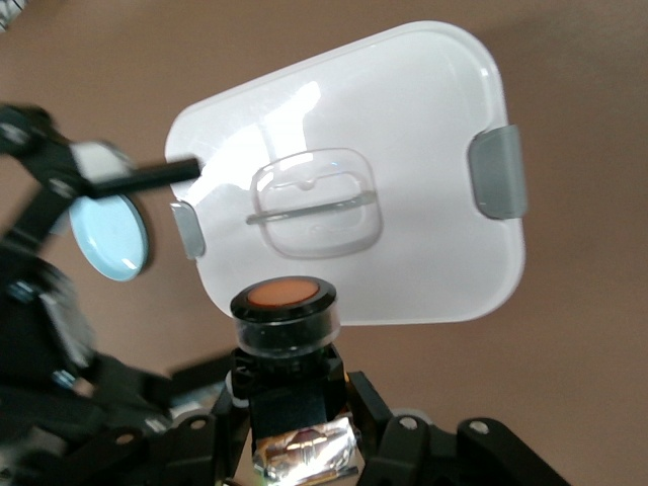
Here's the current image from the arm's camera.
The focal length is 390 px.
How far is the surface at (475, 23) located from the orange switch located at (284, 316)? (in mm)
398mm
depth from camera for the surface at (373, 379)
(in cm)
It's roughly 57.1cm from the lens.
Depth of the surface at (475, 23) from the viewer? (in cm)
The camera is 38.8cm from the surface at (475, 23).
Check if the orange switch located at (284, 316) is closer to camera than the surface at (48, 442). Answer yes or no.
Yes
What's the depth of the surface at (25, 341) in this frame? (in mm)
I'd estimate 180mm.
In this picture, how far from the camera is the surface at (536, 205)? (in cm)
I'd estimate 41.5cm.
